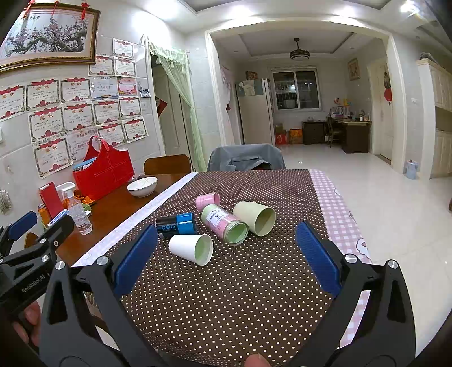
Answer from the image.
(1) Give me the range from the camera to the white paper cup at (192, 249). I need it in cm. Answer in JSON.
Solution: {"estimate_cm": 33.3}
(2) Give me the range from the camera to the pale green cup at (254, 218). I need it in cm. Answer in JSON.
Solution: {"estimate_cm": 39.8}
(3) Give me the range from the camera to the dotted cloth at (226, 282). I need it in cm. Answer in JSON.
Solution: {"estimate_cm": 30.0}
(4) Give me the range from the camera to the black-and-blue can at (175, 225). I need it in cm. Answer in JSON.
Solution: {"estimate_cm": 43.4}
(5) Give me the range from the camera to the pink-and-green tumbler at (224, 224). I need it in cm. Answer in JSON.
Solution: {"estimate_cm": 39.7}
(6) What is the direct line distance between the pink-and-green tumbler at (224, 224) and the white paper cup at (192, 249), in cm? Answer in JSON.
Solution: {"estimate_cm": 9.9}
